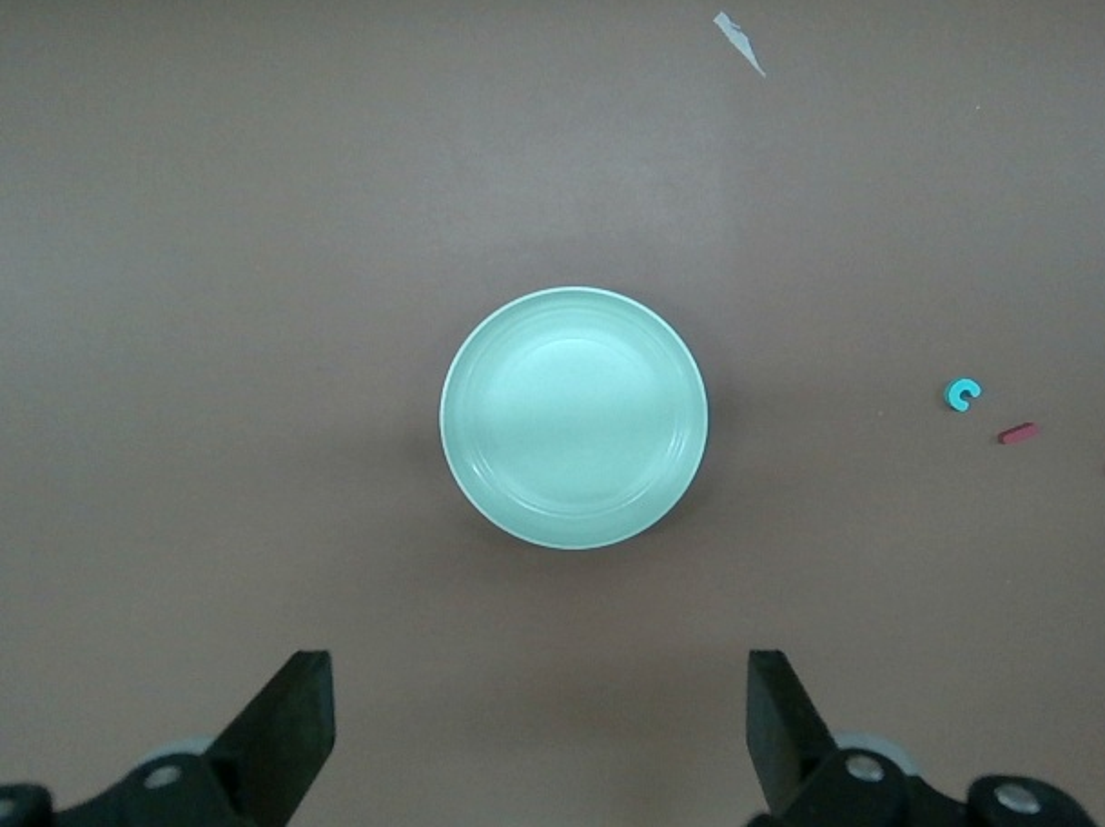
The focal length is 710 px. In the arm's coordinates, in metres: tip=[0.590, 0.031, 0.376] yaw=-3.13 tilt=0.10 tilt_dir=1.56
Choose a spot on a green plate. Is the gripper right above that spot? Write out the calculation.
Green plate: pixel (574, 414)
Spot straight below the gripper: (573, 388)
Offset right in the image ≈ 0.000 m
Offset up in the image ≈ -0.020 m
Image right, in the arm's axes = (cos(yaw), sin(yaw)) = (cos(-3.13), sin(-3.13)) = (-1.000, -0.012)
Image up, in the arm's axes = (-sin(yaw), cos(yaw)) = (0.012, -1.000)
Move = offset right * image right + offset up * image up = 0.000 * (-1.000, -0.012) + (-0.020) * (0.012, -1.000) = (0.000, 0.020) m
Goal = tip + move = (0.590, 0.031) + (0.000, 0.020) = (0.590, 0.051) m
Distance to move = sqrt(0.000^2 + 0.020^2) = 0.02000 m
Lined up (within 0.02 m)? 0.02000 >= 0.02, so no
